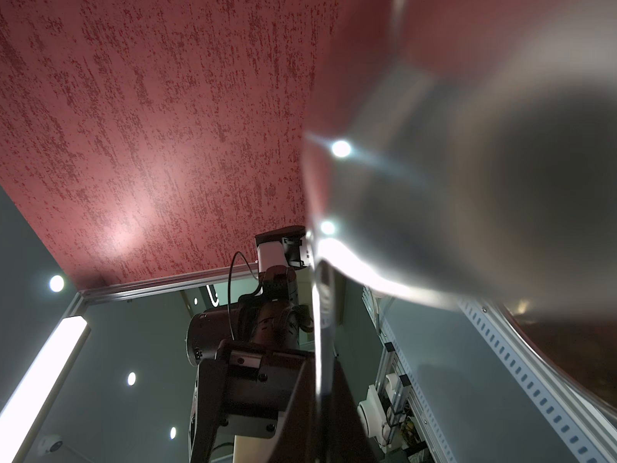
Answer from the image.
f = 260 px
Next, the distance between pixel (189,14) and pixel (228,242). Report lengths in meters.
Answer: 0.522 meters
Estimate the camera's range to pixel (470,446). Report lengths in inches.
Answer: 21.9 inches
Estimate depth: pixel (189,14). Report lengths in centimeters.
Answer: 50.3 centimeters
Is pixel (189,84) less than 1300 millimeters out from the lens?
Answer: yes
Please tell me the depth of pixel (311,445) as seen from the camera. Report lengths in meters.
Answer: 0.062 meters
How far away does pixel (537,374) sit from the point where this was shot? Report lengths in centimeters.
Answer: 38.2 centimeters
